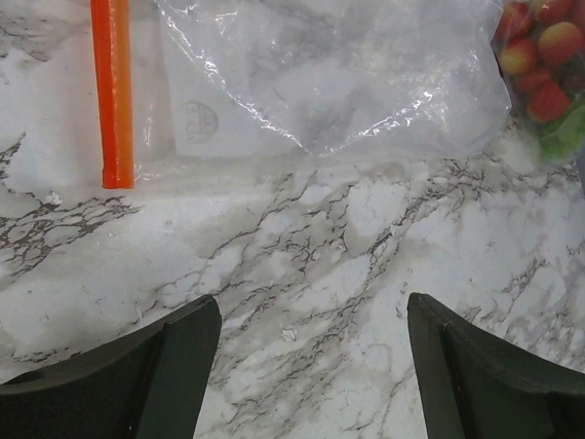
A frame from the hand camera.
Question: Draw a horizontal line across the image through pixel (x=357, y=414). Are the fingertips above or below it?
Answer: Above

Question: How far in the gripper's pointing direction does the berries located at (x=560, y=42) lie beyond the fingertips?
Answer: Approximately 13.1 in

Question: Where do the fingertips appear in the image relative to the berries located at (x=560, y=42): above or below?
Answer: Below

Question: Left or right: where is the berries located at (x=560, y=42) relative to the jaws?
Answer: Right

